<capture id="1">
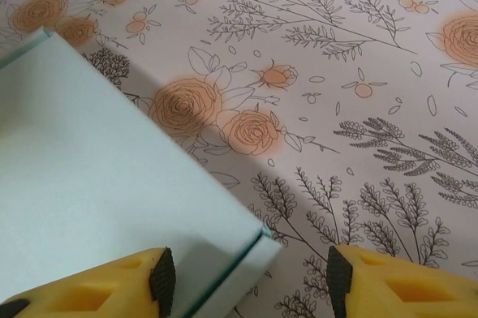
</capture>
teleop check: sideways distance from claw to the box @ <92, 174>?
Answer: Left: 5.7 cm
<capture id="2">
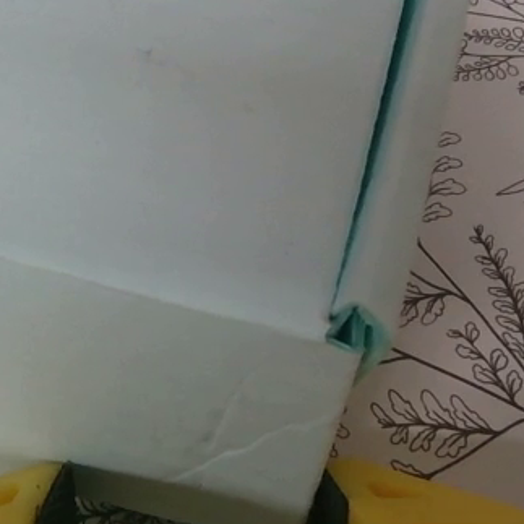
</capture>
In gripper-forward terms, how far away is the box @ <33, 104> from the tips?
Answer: 1.2 cm
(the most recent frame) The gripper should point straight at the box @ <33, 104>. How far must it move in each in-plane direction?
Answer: Left: 2.0 cm, up: 5.4 cm
